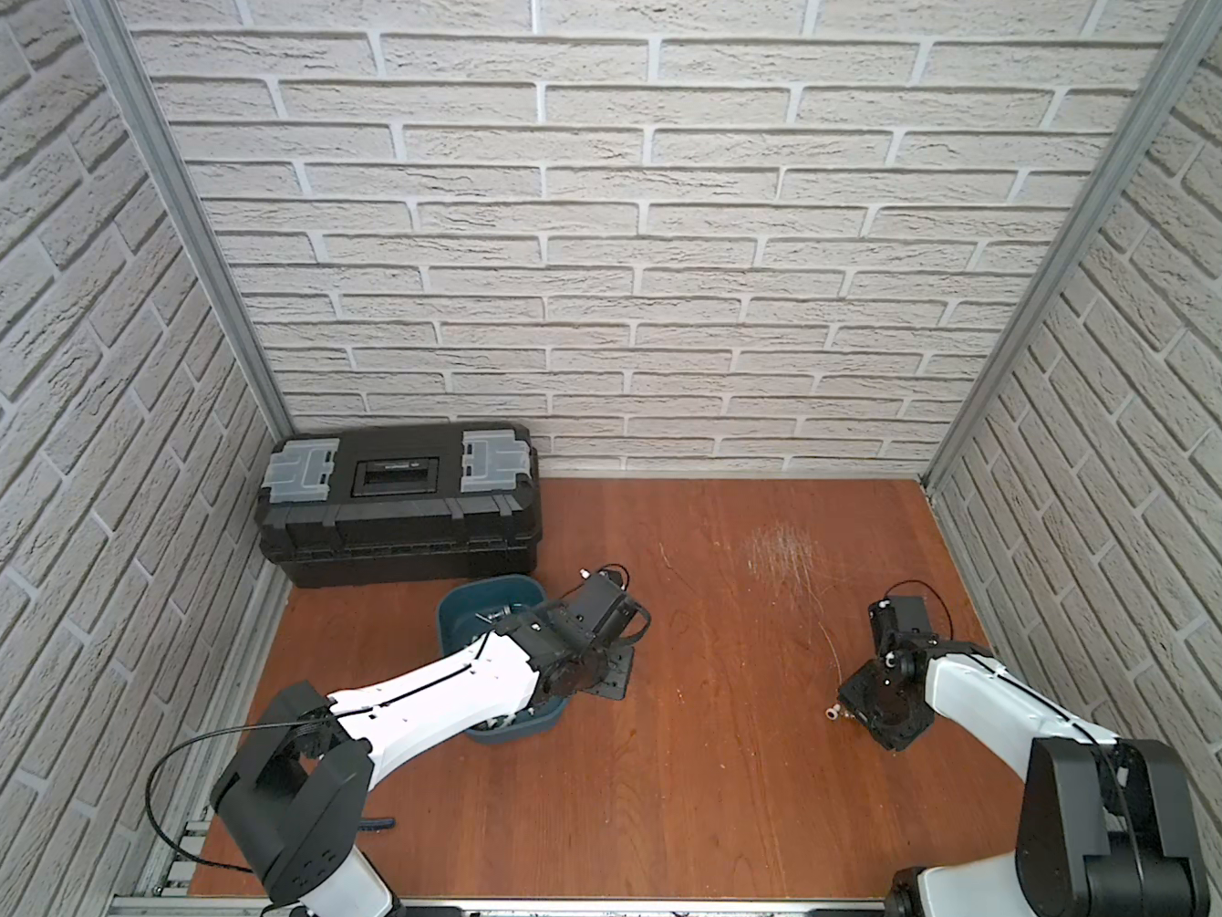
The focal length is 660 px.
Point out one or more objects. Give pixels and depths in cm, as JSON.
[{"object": "black plastic toolbox", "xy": [388, 503], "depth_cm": 94.8}]
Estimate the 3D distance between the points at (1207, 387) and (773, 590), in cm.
57.2
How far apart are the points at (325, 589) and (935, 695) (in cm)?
87.6
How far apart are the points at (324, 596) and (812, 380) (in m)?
0.885
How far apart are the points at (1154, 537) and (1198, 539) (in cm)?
5.7
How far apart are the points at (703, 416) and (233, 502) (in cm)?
79.0
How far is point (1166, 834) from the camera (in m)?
0.444
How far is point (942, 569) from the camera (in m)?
1.105
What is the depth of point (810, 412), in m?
1.163
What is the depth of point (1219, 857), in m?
0.707
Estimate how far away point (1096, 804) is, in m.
0.448
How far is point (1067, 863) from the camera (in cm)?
44.0
